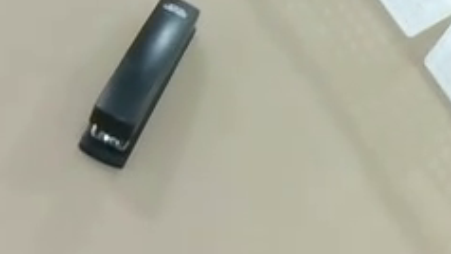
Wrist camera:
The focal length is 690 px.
(1) If the black stapler were knocked straight sideways toward the closer of the photo's left and right edges, which edge would it head for, left or right?
A) right
B) left
Solution: B
(2) Which side of the image centre has room free of the black stapler, left or right?
A) right
B) left
Solution: A
